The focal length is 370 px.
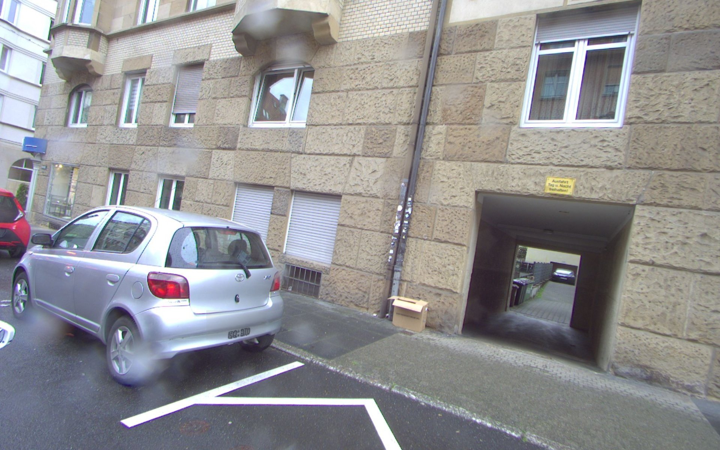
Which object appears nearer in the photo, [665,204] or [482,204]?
[665,204]

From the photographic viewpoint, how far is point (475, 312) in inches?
394

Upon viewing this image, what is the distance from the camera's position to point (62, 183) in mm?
15157

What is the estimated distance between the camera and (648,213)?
16.4 feet

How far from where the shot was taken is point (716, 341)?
4.56 m

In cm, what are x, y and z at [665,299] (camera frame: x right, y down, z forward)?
(396, 81, 483)

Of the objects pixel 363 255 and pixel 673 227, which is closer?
pixel 673 227

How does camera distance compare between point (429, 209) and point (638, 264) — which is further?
point (429, 209)

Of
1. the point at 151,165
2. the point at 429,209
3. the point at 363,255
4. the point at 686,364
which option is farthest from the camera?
the point at 151,165

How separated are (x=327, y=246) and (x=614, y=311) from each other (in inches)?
204

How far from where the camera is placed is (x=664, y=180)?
494cm

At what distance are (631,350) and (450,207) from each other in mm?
3176

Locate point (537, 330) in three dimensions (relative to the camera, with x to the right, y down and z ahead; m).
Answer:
(5.18, 2.69, 10.87)

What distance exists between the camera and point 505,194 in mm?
6041

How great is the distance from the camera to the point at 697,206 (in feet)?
15.6

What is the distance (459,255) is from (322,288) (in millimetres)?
2891

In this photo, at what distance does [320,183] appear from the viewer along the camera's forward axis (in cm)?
781

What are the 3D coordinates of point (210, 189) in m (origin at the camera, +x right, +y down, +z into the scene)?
(-3.92, -1.15, 9.64)

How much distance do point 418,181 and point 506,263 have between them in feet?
25.5

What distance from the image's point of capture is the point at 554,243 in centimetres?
1383

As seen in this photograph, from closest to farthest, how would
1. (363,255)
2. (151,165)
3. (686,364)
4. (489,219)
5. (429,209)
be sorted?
(686,364) → (429,209) → (363,255) → (489,219) → (151,165)

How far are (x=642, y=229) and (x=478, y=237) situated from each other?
7.97 ft

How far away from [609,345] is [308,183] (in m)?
6.16
